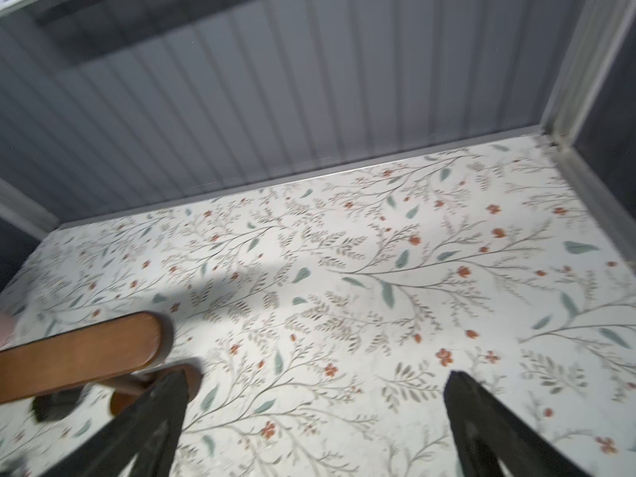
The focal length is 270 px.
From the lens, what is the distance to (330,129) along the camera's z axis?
1.675 ft

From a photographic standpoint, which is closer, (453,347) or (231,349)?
(453,347)

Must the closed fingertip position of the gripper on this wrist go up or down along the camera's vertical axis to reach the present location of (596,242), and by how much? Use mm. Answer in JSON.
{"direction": "up", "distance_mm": 45}

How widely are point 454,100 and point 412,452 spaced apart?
1.596 ft

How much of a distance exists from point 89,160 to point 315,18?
0.550 meters

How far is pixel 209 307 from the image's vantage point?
16.88 inches

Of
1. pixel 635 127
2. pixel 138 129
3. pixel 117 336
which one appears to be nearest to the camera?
pixel 117 336

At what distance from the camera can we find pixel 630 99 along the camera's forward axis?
1.088ft

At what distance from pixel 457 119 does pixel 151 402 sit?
1.865 feet

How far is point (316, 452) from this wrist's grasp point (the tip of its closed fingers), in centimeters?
24.7

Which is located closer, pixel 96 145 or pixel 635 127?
pixel 635 127

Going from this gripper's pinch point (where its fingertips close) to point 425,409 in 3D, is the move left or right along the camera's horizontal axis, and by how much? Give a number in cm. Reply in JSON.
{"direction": "right", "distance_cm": 11.1}

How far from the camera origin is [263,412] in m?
0.320

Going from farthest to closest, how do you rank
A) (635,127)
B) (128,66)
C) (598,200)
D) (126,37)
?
(128,66) → (126,37) → (598,200) → (635,127)

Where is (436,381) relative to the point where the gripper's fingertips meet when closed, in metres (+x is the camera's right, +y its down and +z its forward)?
(0.128, 0.096, 0.195)

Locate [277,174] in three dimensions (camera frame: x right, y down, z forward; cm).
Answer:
(-9.1, -13.4, 59.8)

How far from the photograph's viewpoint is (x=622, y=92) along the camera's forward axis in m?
0.339

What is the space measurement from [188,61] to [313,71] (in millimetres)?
202

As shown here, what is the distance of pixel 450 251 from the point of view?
37.4 cm

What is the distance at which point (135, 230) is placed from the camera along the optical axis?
601 mm

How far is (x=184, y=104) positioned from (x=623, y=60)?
64.6 centimetres

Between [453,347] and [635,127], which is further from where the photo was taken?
[635,127]

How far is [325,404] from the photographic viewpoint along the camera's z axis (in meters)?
0.307

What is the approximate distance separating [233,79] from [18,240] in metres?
0.736

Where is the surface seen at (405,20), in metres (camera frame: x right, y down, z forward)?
(0.126, -0.292, 0.377)

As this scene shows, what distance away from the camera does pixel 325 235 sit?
0.449 metres

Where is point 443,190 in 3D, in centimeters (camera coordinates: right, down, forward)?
(20.7, -7.4, 43.7)
